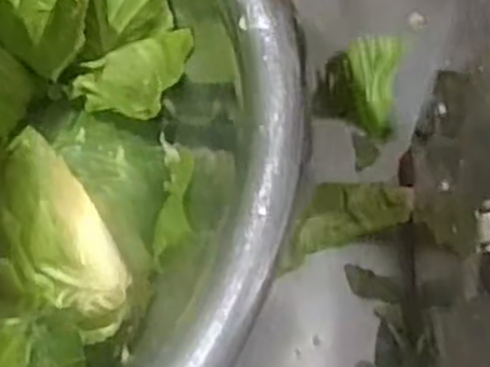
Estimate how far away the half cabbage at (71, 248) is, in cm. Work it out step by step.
Edges: (5, 156), (112, 336)
Real size ≈ 14.3 cm
Size in the image = sqrt((112 - 5)^2 + (336 - 156)^2) = 209 px
Focal length ≈ 830 px
Distance = focal length * real size / size in the image = 830 * 14.3 / 209 = 56.8 cm
